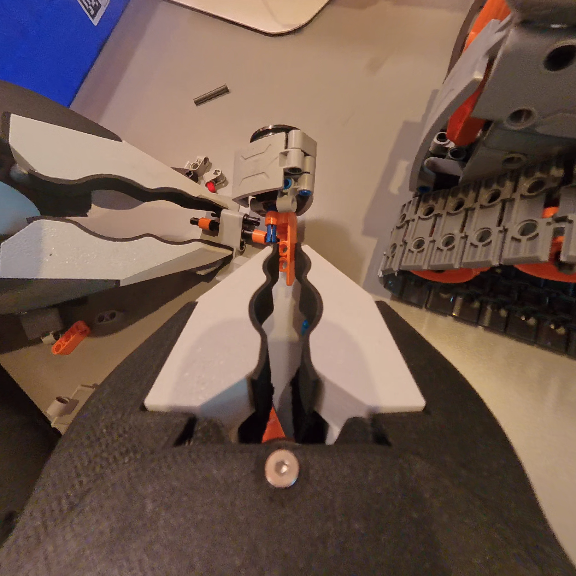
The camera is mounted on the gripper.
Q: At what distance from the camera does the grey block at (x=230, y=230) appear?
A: Roughly 17.1 cm
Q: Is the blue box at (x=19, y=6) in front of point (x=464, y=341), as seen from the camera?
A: No
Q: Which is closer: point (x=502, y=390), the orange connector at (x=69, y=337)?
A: Point (x=502, y=390)
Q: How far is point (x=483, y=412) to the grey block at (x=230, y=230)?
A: Roughly 14.6 cm
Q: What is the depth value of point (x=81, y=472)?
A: Roughly 5.4 cm
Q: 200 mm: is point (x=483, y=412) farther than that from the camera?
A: No
